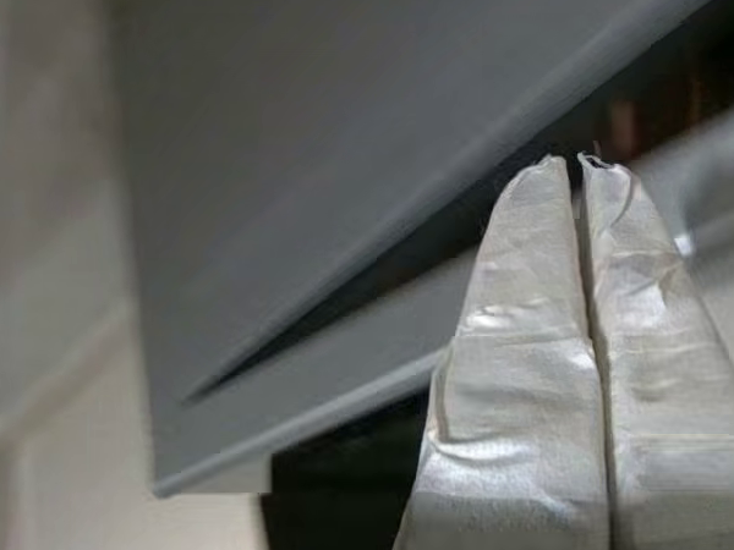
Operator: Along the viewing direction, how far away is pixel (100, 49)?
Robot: 24.9 inches from the camera.
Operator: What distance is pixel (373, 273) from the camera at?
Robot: Roughly 11.8 inches.
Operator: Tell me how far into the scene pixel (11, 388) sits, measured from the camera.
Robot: It's 38.5 inches away.
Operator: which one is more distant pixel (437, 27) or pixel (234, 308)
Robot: That's pixel (234, 308).
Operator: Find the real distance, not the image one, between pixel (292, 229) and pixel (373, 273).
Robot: They're about 2.3 inches apart.
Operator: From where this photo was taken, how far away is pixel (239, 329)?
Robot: Estimated at 13.9 inches.
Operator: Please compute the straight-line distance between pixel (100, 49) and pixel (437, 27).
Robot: Close to 15.8 inches.
